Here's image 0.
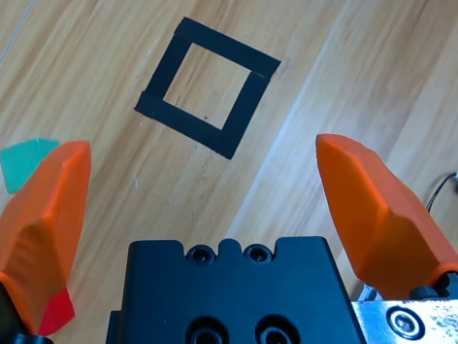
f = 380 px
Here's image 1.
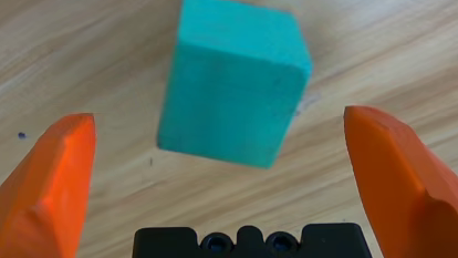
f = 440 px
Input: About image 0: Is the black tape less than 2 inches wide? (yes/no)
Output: No.
